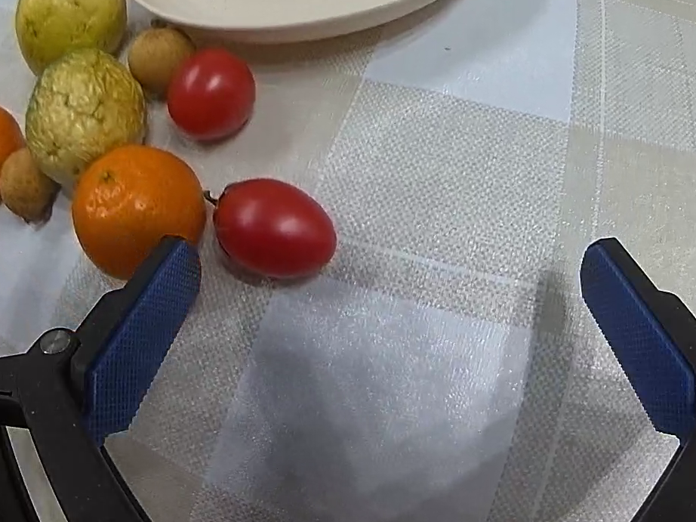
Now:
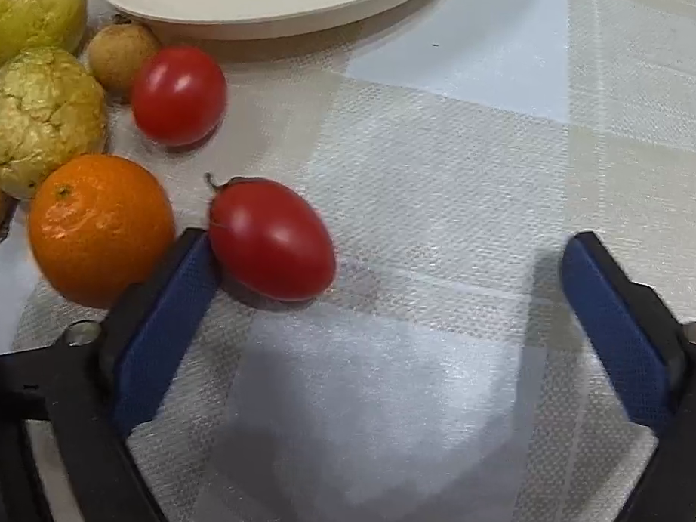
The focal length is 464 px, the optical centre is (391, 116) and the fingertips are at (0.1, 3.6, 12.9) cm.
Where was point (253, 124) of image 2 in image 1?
[278, 120]
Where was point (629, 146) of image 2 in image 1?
[629, 146]
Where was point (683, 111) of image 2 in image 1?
[685, 113]
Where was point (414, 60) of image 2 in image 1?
[427, 62]
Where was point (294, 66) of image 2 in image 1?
[317, 68]
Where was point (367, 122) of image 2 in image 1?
[381, 120]
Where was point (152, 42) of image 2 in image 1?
[187, 45]
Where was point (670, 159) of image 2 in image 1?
[669, 159]
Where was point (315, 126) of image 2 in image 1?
[334, 122]
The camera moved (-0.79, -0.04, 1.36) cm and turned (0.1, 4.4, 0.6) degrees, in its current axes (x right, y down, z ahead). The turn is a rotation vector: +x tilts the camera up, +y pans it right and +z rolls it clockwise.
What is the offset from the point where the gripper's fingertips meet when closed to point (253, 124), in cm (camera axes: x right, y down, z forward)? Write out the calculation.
In image 1: (278, 120)
Lens distortion: too large to triangulate
Depth by eye: about 14.4 cm
Right of the camera = (x - centre x) * depth / focal length = (253 - 391) * 14.4 / 464 = -4.3 cm
Down from the camera = (y - centre y) * depth / focal length = (124 - 116) * 14.4 / 464 = 0.2 cm
Offset = (right, down, depth) - fingertips = (-4.3, 0.2, 14.4) - (0.1, 3.6, 12.9) = (-4.4, -3.4, 1.5) cm
Between the fingers? no
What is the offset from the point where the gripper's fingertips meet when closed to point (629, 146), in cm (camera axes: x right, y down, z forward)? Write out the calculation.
In image 1: (629, 146)
Lens distortion: significant, but it mostly cancels in the depth
Without the rotation = (629, 146) rotated by (-0.1, -4.4, -0.6) degrees = (586, 144)
Parallax in x = 586 - 629 = -43 px
Pixels from centre = 586 - 391 = 195 px
Depth = (focal length * move right - pixels from centre * move ahead) / parallax = (464 * (-0.79) - 195 * 1.36) / (-43) = (-366.56 - 265.2) / (-43) = -631.76 / (-43) = 14.7 cm
Right of the camera: about 8.4 cm
Down from the camera: about 1.1 cm
Offset = (right, down, depth) - fingertips = (8.4, 1.1, 14.7) - (0.1, 3.6, 12.9) = (8.3, -2.5, 1.8) cm
Between the fingers? no
